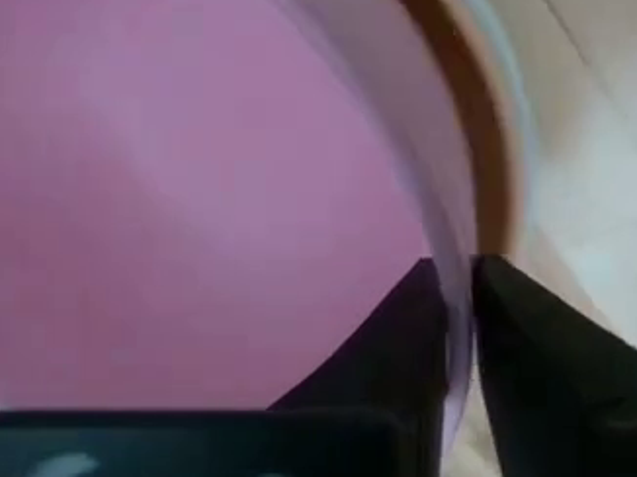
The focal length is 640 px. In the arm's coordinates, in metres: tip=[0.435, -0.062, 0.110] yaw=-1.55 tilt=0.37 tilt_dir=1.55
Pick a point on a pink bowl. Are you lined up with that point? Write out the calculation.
Pink bowl: pixel (120, 176)
Spot straight below the gripper: (552, 126)
Gap right in the picture ≈ -0.092 m
Gap up in the picture ≈ 0.003 m
Picture right, in the arm's axes = (cos(yaw), sin(yaw)) = (cos(-1.55), sin(-1.55)) = (0.021, -1.000)
Picture up, in the arm's axes = (-sin(yaw), cos(yaw)) = (1.000, 0.021)
Move = gap right × picture right + gap up × picture up = -0.092 × (0.021, -1.000) + 0.003 × (1.000, 0.021) = (0.001, 0.092) m
Target = tip + move = (0.435, -0.062) + (0.001, 0.092) = (0.436, 0.030) m
Length of the move = √(0.001² + 0.092²) = 0.092 m
Lined up (within 0.02 m)? 0.092 ≥ 0.02, so no
